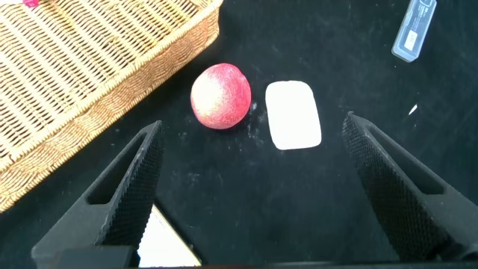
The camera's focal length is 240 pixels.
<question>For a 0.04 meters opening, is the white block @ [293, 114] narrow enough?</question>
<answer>Nope.</answer>
